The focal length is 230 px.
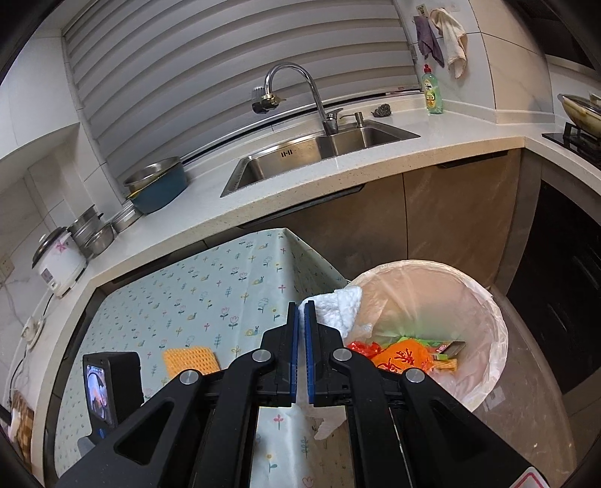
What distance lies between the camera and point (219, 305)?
0.363 metres

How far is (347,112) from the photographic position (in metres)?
0.833

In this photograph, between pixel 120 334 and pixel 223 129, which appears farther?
pixel 223 129

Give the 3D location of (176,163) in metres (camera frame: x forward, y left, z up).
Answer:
(0.784, 0.500, 0.353)

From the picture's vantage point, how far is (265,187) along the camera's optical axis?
0.525 metres

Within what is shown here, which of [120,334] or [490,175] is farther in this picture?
[490,175]

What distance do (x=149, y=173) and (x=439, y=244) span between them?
116.1 cm

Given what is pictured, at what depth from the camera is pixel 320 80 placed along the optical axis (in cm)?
81.8

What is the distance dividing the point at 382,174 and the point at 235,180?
1.481 ft

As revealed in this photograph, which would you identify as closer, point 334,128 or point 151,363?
point 151,363

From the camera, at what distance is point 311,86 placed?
70.0 cm

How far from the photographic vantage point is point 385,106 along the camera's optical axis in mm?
806

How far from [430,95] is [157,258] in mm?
1126

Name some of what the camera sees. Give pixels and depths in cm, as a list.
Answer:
- white paper towel [339,305]: 13.3 cm
- trash bin [492,318]: 22.0 cm
- sink [320,149]: 88.2 cm

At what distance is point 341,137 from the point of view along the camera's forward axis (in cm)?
82.7

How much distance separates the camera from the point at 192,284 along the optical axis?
43.7cm

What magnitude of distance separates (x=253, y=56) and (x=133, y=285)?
0.983 m

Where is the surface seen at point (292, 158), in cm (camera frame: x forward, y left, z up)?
(89.9, 3.7, 38.2)
